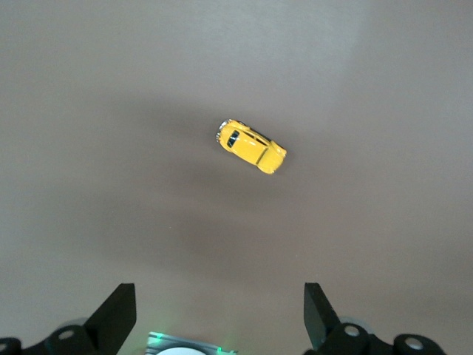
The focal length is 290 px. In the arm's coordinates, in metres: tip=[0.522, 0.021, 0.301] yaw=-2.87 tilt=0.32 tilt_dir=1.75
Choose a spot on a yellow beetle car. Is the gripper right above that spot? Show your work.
Yellow beetle car: pixel (239, 140)
Where the gripper would land: (236, 147)
Error right in the image ≈ 0.003 m
Error up in the image ≈ 0.011 m
Image right, in the arm's axes = (cos(yaw), sin(yaw)) = (cos(-2.87), sin(-2.87)) = (-0.963, -0.268)
Image up, in the arm's axes = (-sin(yaw), cos(yaw)) = (0.268, -0.963)
Move = error right · image right + error up · image up = 0.003 · (-0.963, -0.268) + 0.011 · (0.268, -0.963) = (0.000, -0.011) m
Goal = tip + move = (0.522, 0.021) + (0.000, -0.011) = (0.522, 0.010) m
Distance to move = √(0.000² + (-0.011)²) = 0.011 m
Lined up (within 0.02 m)? 0.011 < 0.02, so yes
